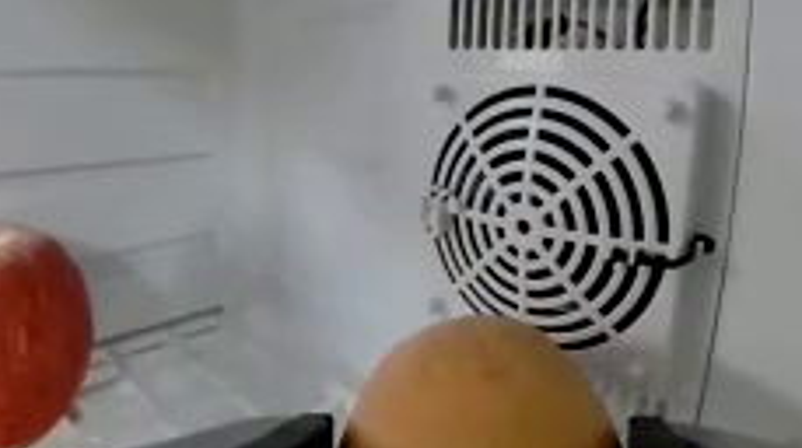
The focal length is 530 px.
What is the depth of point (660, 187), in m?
0.13
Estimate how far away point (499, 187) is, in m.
0.15
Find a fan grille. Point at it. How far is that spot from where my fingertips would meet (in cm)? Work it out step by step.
Where the fingertips would meet: pixel (447, 409), depth: about 10.7 cm
Fan grille: pixel (562, 215), depth: about 13.8 cm
Ahead = object depth - fingertip depth = 13.8 - 10.7 = 3.1 cm
Right of the fingertips: about 2.9 cm
Down from the fingertips: about -3.8 cm
Distance = sqrt(ahead^2 + right^2 + down^2) = sqrt(3.1^2 + 2.9^2 + (-3.8)^2) = 5.7 cm
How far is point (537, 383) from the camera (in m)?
0.09
